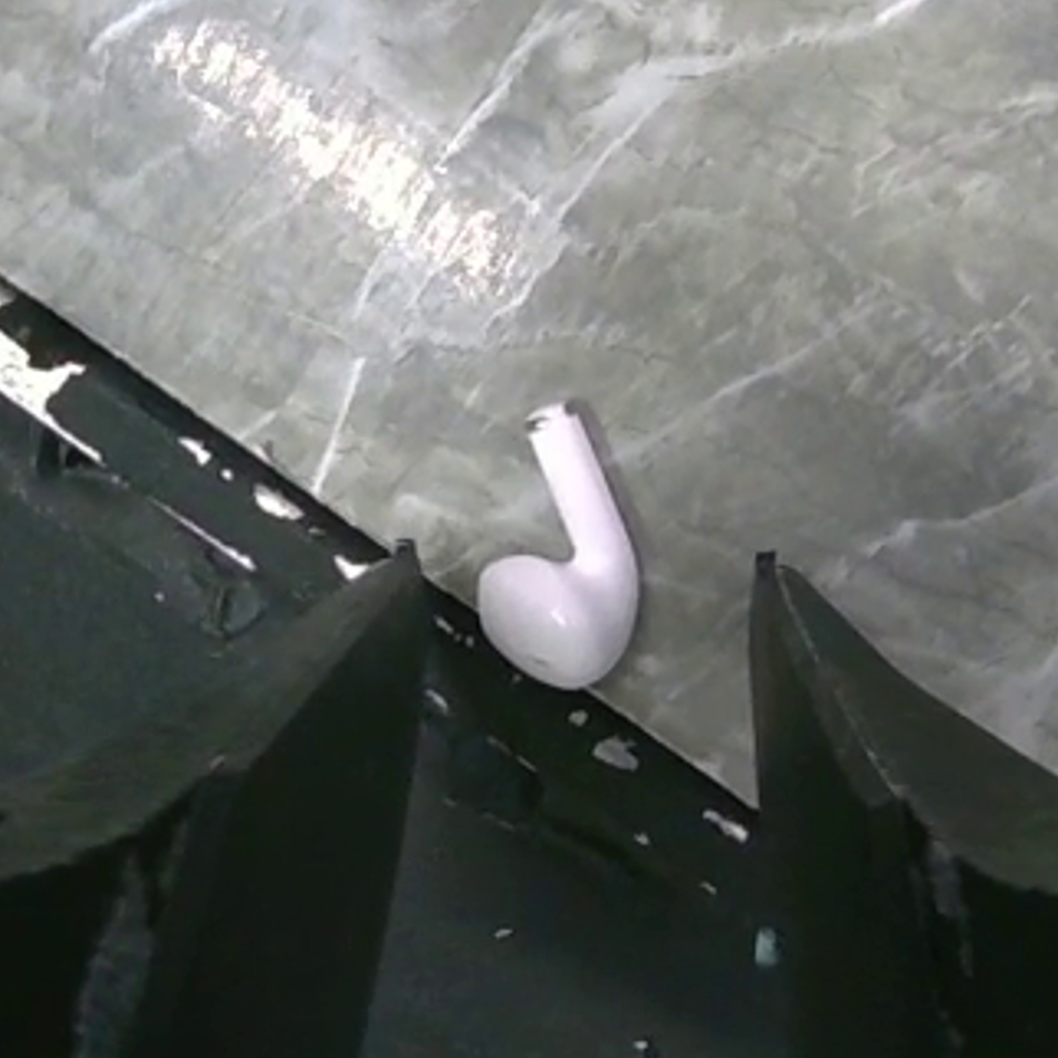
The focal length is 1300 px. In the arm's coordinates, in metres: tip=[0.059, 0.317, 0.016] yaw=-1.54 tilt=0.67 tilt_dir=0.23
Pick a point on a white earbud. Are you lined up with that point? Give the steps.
White earbud: pixel (556, 619)
Going straight down, the gripper lands at: (582, 593)
Error right in the image ≈ -0.003 m
Error up in the image ≈ -0.003 m
Image right, in the arm's axes = (cos(yaw), sin(yaw)) = (cos(-1.54), sin(-1.54)) = (0.031, -1.000)
Image up, in the arm's axes = (-sin(yaw), cos(yaw)) = (1.000, 0.031)
Move = error right × image right + error up × image up = -0.003 × (0.031, -1.000) + (-0.003) × (1.000, 0.031) = (-0.003, 0.003) m
Goal = tip + move = (0.059, 0.317) + (-0.003, 0.003) = (0.056, 0.320) m
Length of the move = √((-0.003)² + 0.003²) = 0.004 m
Lined up (within 0.02 m)? 0.004 < 0.02, so yes
